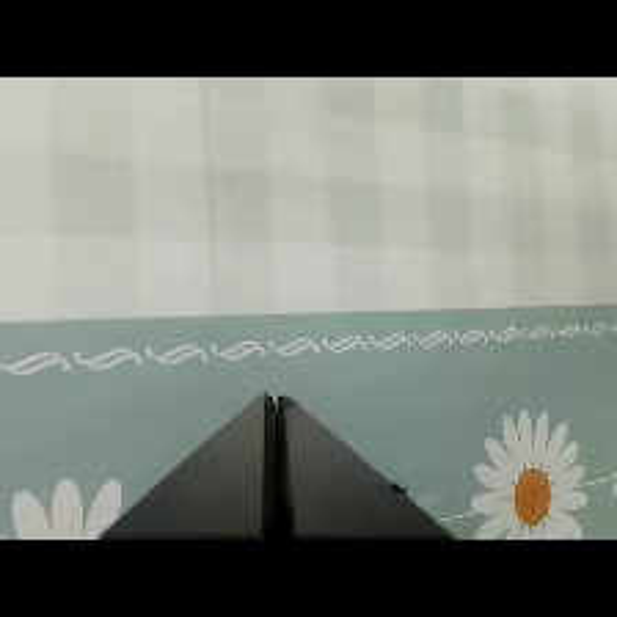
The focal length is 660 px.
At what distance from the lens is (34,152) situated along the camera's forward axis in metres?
0.304

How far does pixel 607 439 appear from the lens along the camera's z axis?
1.684 ft

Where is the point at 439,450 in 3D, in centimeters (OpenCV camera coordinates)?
(9.7, 8.4, 42.2)

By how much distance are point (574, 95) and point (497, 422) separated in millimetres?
270

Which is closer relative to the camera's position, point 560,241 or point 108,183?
point 108,183

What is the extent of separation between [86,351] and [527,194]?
33.9 cm

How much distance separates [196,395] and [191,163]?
0.121m

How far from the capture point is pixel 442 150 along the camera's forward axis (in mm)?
443

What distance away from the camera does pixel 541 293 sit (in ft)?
1.596

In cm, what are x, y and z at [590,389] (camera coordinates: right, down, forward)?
(23.2, 5.4, 50.7)

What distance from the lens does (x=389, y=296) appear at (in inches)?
16.18

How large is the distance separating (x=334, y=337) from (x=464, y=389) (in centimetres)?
10.9

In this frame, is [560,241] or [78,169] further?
[560,241]

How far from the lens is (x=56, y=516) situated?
0.976 feet

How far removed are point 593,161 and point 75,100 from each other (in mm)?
407

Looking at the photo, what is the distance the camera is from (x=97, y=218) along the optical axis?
318mm

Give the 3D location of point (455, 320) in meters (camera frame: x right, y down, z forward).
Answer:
(0.112, 0.001, 0.439)

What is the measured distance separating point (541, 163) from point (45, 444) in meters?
0.398

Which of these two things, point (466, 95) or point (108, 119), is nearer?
point (108, 119)

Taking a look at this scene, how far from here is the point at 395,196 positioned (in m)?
0.418

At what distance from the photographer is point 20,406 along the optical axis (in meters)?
0.294
